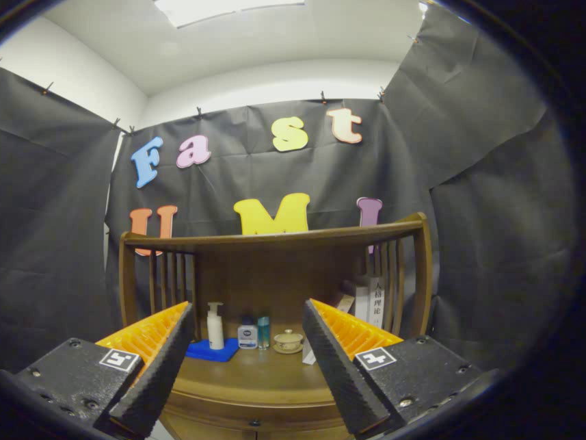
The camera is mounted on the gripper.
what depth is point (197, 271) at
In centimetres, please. 64.5 centimeters
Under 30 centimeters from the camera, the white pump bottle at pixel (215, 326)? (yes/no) no
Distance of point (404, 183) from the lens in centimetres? 98.6 centimeters
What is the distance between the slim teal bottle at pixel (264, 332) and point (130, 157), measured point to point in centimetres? 141.0 centimeters
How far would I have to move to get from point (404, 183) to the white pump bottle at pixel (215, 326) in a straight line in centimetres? 105.4 centimeters
